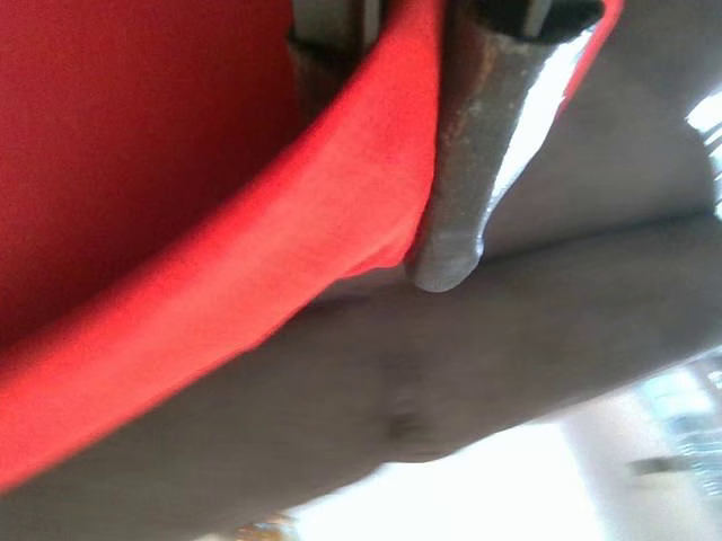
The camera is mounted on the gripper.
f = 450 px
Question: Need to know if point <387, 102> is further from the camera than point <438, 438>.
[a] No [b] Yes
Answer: a

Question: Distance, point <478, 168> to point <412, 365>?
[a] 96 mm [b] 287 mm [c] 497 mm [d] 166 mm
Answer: c

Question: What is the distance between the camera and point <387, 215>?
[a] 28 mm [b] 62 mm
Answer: b

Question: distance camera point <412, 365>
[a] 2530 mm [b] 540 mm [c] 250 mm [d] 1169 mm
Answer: b

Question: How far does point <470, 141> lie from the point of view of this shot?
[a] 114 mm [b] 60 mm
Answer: b

